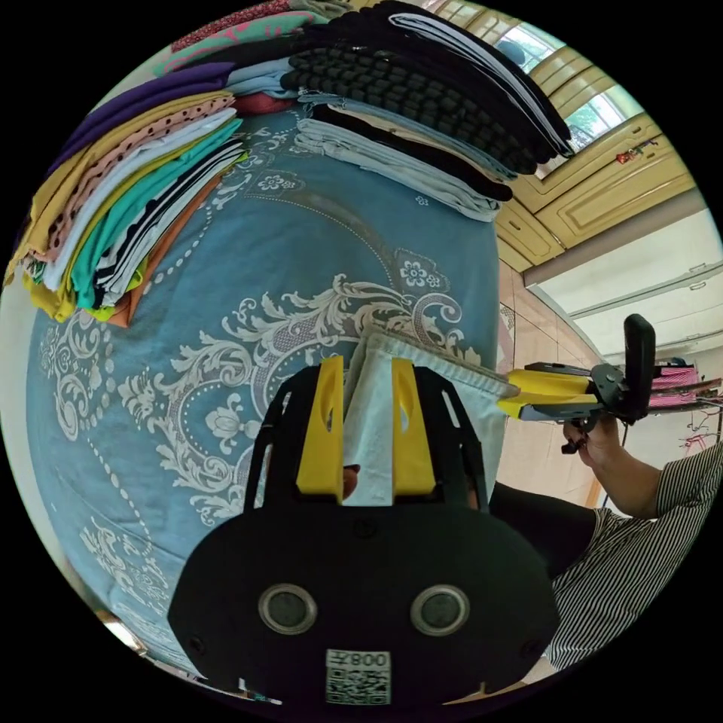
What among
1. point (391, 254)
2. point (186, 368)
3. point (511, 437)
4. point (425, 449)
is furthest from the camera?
point (511, 437)

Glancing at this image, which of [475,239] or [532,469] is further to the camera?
[532,469]

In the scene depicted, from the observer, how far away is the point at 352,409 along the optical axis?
0.825 feet

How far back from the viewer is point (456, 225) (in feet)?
1.09

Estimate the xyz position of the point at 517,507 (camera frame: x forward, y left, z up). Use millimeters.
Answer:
(292, -299, -271)

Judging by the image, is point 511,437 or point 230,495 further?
point 511,437

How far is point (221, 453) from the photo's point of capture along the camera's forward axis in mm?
213

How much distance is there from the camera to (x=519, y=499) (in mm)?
306

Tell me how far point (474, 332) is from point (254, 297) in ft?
1.08

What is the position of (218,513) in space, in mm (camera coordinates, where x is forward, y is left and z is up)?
(202, 195, -193)

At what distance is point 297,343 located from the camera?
9.81 inches

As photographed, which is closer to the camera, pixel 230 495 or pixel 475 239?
pixel 230 495

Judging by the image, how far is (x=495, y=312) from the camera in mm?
335

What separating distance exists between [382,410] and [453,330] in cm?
16.3

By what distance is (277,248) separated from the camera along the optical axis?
24.9cm

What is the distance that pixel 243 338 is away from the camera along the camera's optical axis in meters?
0.23

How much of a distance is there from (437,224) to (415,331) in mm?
221

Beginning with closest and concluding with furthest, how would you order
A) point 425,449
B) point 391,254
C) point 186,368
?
point 425,449 < point 186,368 < point 391,254

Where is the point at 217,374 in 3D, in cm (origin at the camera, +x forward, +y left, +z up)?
(22.0, 17.7, -0.8)

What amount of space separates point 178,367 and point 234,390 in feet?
0.28

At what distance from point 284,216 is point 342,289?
15.0 centimetres

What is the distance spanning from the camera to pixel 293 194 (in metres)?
0.26

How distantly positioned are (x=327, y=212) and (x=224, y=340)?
240 millimetres
